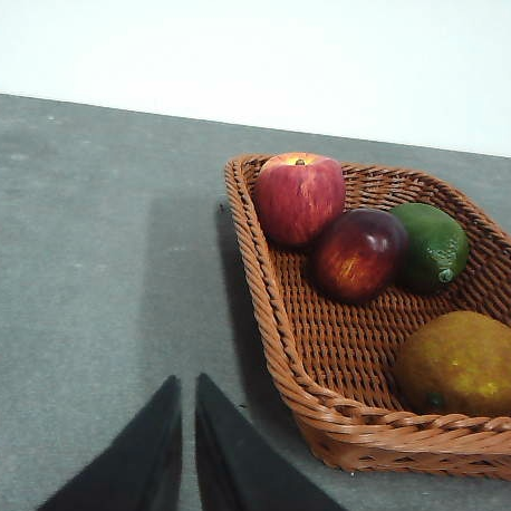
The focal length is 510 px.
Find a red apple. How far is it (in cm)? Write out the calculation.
Position in the image: (300, 199)
Edges: (295, 153), (305, 244)
Apparent size = √((305 − 295)² + (244 − 153)²) = 92 px
Real size ≈ 7.2 cm
Depth = focal length × real size ÷ apparent size = 510 × 7.2 ÷ 92 = 39.9 cm
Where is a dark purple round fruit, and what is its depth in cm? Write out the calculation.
Position in the image: (357, 253)
Edges: (323, 291), (396, 217)
Apparent size = √((396 − 323)² + (291 − 217)²) = 104 px
Real size ≈ 6.9 cm
Depth = focal length × real size ÷ apparent size = 510 × 6.9 ÷ 104 = 33.8 cm
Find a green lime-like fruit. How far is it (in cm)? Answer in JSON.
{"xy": [432, 246], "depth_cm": 35.0}
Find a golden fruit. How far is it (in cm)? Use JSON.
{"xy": [462, 363], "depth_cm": 25.1}
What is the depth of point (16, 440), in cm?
24.4
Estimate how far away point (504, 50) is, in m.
0.676
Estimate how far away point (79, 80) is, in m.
0.693
